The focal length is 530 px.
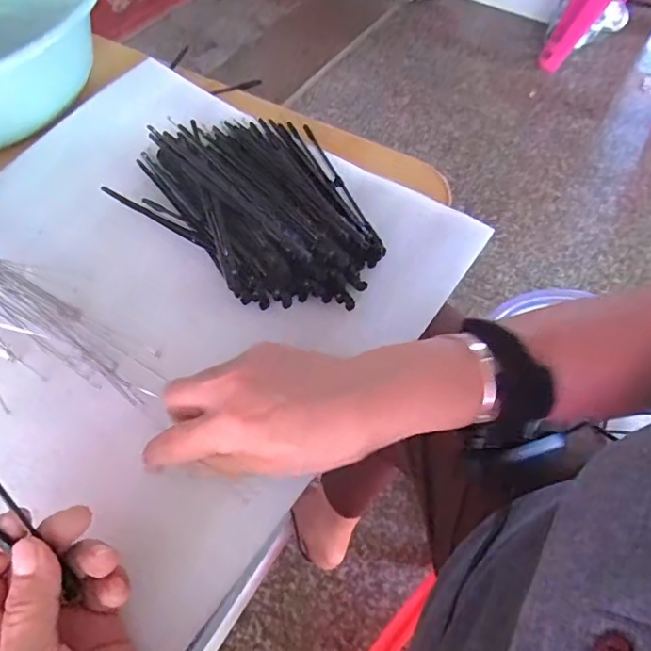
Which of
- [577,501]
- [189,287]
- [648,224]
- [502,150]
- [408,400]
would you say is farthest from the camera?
[502,150]

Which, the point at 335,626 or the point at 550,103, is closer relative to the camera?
the point at 335,626

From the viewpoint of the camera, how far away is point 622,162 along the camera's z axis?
1.568 m

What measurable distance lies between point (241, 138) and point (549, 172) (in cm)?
130.3

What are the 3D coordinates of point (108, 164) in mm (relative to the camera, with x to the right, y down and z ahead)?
(-190, -141, 453)

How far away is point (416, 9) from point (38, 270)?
2242 millimetres

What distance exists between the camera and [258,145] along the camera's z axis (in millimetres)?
450

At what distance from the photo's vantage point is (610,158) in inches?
61.96

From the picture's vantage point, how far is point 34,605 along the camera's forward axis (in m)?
0.220

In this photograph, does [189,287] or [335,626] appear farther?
[335,626]

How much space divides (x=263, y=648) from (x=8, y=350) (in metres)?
0.764

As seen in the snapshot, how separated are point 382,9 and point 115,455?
235.1cm

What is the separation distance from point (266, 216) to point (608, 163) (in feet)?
4.961

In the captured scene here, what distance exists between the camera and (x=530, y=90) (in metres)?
1.777

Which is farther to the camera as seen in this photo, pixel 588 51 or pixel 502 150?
pixel 588 51

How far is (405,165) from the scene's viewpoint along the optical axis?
0.478 meters

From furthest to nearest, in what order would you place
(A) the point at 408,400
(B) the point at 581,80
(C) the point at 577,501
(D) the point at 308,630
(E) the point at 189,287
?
(B) the point at 581,80, (D) the point at 308,630, (E) the point at 189,287, (A) the point at 408,400, (C) the point at 577,501

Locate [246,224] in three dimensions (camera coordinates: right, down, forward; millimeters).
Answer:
(-58, -74, 383)

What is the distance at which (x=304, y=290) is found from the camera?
1.221 feet

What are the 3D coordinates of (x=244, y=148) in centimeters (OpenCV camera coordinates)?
(-6.9, -15.0, 44.5)

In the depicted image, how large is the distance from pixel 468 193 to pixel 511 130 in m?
0.299

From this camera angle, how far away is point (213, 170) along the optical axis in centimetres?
41.2

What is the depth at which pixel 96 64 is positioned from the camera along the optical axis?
0.553 meters
